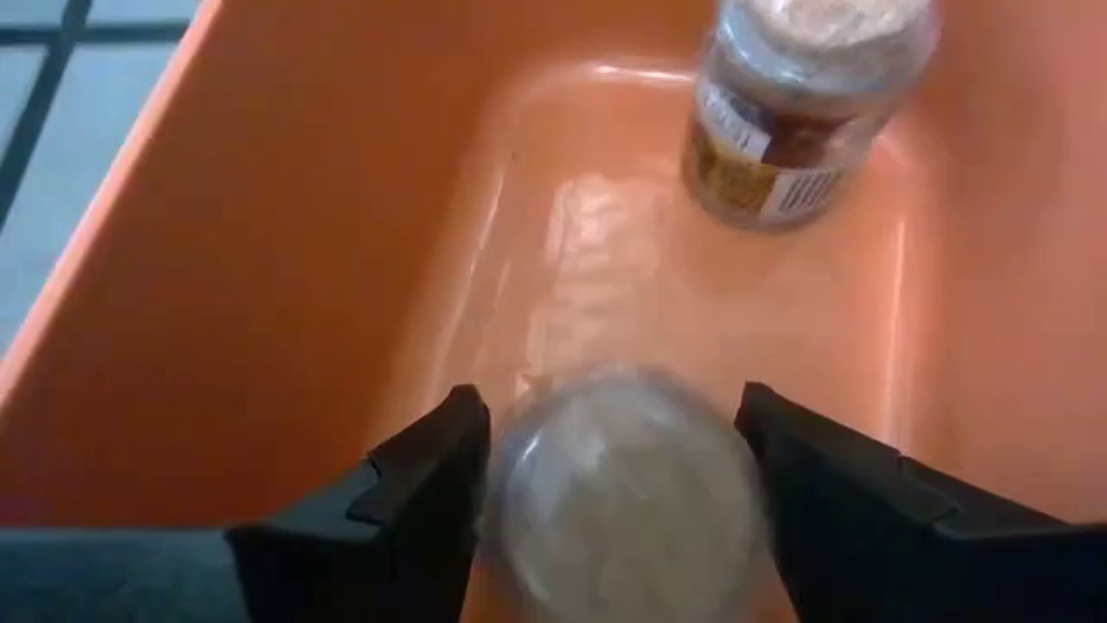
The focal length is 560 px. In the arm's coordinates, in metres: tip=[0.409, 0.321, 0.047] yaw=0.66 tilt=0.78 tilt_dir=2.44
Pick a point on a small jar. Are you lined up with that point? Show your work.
Small jar: pixel (623, 494)
Spot straight below the gripper: (610, 416)
Offset right in the image ≈ 0.003 m
Offset up in the image ≈ -0.015 m
Image right, in the arm's axes = (cos(yaw), sin(yaw)) = (cos(0.66), sin(0.66)) = (0.790, 0.613)
Image up, in the arm's axes = (-sin(yaw), cos(yaw)) = (-0.613, 0.790)
Move = offset right × image right + offset up × image up = 0.003 × (0.790, 0.613) + (-0.015) × (-0.613, 0.790) = (0.012, -0.010) m
New position = tip + move = (0.409, 0.321) + (0.012, -0.010) = (0.421, 0.311) m
Length of the move = √(0.012² + (-0.010)²) = 0.016 m
Lined up (within 0.02 m)? 0.016 < 0.02, so yes
